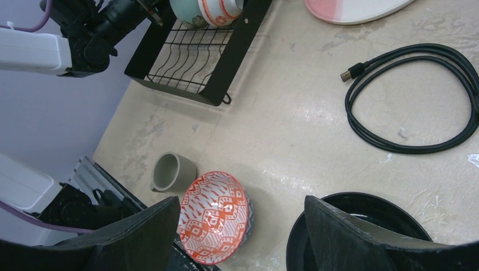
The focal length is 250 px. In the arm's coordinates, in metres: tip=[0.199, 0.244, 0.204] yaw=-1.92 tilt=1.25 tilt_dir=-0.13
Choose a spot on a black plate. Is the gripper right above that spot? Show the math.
Black plate: pixel (363, 205)
Spot straight below the gripper: (329, 227)
Gap right in the picture: about 0.044 m
Gap up in the picture: about 0.018 m
Picture right, in the arm's axes = (cos(yaw), sin(yaw)) = (cos(-1.92), sin(-1.92)) = (-0.342, -0.940)
Picture up, in the arm's axes = (-sin(yaw), cos(yaw)) = (0.940, -0.342)
Move = gap right * picture right + gap up * picture up = 0.044 * (-0.342, -0.940) + 0.018 * (0.940, -0.342) = (0.002, -0.048) m
Target = tip + move = (0.199, 0.244) + (0.002, -0.048) = (0.201, 0.196) m
Length of the move = sqrt(0.002^2 + (-0.048)^2) = 0.048 m
Lined up (within 0.02 m)? 0.048 >= 0.02, so no
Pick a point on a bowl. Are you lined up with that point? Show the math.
Bowl: pixel (215, 226)
Spot straight below the gripper: (329, 227)
Gap right in the picture: about -0.162 m
Gap up in the picture: about 0.011 m
Picture right, in the arm's axes = (cos(yaw), sin(yaw)) = (cos(-1.92), sin(-1.92)) = (-0.342, -0.940)
Picture up, in the arm's axes = (-sin(yaw), cos(yaw)) = (0.940, -0.342)
Move = gap right * picture right + gap up * picture up = -0.162 * (-0.342, -0.940) + 0.011 * (0.940, -0.342) = (0.066, 0.149) m
Target = tip + move = (0.199, 0.244) + (0.066, 0.149) = (0.265, 0.393) m
Length of the move = sqrt(0.066^2 + 0.149^2) = 0.163 m
Lined up (within 0.02 m)? 0.163 >= 0.02, so no
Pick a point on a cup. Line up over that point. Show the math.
Cup: pixel (180, 169)
Spot straight below the gripper: (329, 227)
Gap right in the picture: about -0.204 m
Gap up in the picture: about 0.096 m
Picture right, in the arm's axes = (cos(yaw), sin(yaw)) = (cos(-1.92), sin(-1.92)) = (-0.342, -0.940)
Picture up, in the arm's axes = (-sin(yaw), cos(yaw)) = (0.940, -0.342)
Move = gap right * picture right + gap up * picture up = -0.204 * (-0.342, -0.940) + 0.096 * (0.940, -0.342) = (0.160, 0.159) m
Target = tip + move = (0.199, 0.244) + (0.160, 0.159) = (0.359, 0.403) m
Length of the move = sqrt(0.160^2 + 0.159^2) = 0.226 m
Lined up before moving (within 0.02 m)? 0.226 >= 0.02, so no
